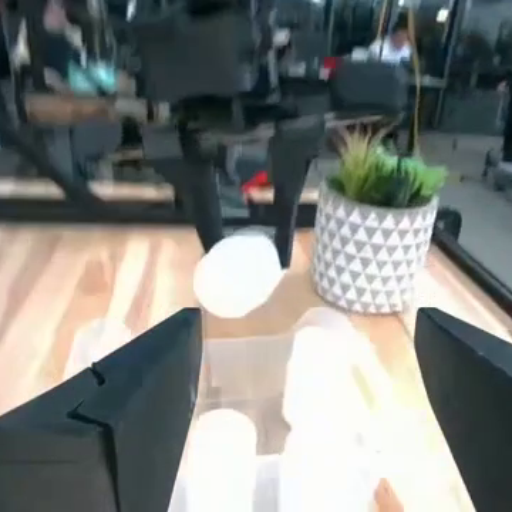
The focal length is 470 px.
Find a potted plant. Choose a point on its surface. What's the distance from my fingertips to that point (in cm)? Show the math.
Where the fingertips would meet: at (319, 334), depth ≈ 10.9 cm
Potted plant: at (379, 196), depth ≈ 47.8 cm
Forward = object depth - fingertip depth = 47.8 - 10.9 = 36.9 cm
Right of the fingertips ≈ 9.7 cm
Down from the fingertips ≈ -7.9 cm
Total distance = sqrt(forward^2 + right^2 + down^2) = sqrt(36.9^2 + 9.7^2 + (-7.9)^2) = 39.0 cm
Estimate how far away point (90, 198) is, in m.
0.667
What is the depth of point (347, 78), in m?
0.236
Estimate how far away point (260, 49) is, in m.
0.210
